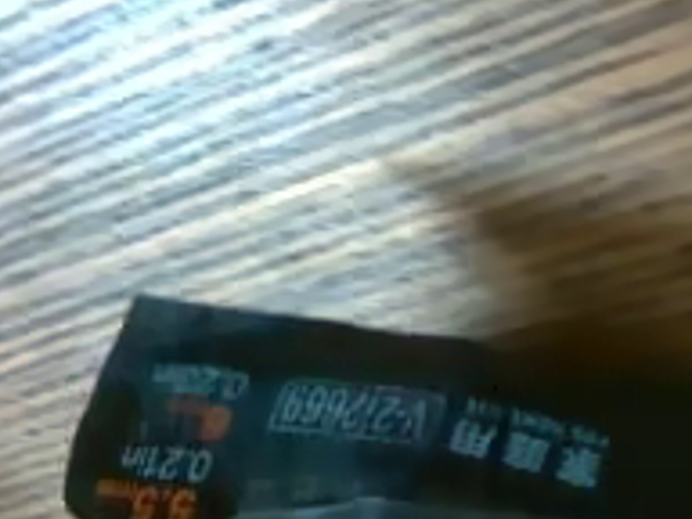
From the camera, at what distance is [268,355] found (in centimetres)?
8.8

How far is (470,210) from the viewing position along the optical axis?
0.101 meters

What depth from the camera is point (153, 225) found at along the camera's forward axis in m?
0.114

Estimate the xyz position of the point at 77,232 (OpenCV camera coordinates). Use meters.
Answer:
(-0.025, -0.002, 0.118)

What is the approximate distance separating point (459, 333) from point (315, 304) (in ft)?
0.046

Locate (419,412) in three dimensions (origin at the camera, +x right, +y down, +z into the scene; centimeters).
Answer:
(0.5, 1.0, 8.0)

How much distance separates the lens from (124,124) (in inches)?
4.38

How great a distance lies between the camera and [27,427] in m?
0.130

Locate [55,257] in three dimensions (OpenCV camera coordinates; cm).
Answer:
(-2.7, 0.0, 12.0)

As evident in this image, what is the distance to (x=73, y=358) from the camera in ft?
0.407

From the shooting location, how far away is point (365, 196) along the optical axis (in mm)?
104

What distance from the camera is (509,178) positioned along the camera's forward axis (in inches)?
3.87

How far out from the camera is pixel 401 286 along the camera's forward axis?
10.6 cm

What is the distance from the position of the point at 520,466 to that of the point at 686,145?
3.2 cm

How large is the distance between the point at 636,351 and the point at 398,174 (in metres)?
0.026

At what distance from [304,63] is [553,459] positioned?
0.141ft
